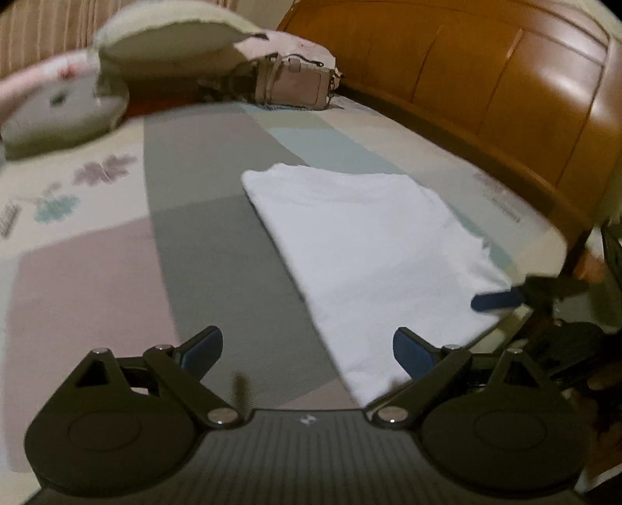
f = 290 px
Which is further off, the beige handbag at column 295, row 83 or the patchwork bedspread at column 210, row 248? The beige handbag
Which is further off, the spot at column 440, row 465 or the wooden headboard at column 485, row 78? The wooden headboard at column 485, row 78
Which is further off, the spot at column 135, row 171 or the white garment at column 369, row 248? The spot at column 135, row 171
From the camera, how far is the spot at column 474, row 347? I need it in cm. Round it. 23 centimeters
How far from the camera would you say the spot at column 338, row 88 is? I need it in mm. 1005 millimeters
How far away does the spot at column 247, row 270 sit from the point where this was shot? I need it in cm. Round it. 25 centimeters
